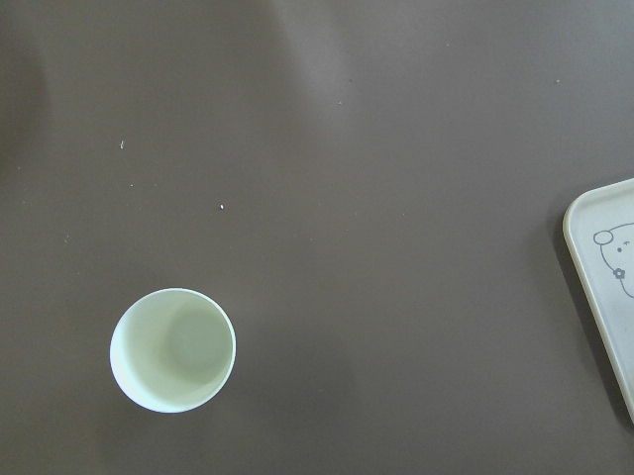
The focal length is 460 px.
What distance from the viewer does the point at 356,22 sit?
420mm

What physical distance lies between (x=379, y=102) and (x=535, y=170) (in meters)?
0.150

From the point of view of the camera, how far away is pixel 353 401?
36.6cm

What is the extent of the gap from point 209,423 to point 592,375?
1.031 feet

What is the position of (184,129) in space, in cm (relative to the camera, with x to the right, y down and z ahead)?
(-11.3, -9.5, 39.4)

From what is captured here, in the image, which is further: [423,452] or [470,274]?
[470,274]

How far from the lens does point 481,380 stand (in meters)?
0.374

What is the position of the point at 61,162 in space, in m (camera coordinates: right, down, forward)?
(-0.213, -0.065, 0.383)

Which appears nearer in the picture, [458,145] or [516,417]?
[516,417]

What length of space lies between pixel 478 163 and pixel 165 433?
0.341 meters

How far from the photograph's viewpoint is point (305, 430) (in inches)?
14.18

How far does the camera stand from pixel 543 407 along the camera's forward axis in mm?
374

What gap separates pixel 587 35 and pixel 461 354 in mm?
323

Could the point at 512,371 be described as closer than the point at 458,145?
Yes

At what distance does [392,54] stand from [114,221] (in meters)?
0.282

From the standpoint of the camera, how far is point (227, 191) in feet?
1.270

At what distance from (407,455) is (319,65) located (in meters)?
0.336

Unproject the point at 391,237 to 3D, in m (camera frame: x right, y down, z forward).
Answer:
(0.063, -0.002, 0.389)

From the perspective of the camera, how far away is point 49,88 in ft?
1.288

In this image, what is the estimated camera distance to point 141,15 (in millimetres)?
408

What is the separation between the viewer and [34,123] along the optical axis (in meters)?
0.387
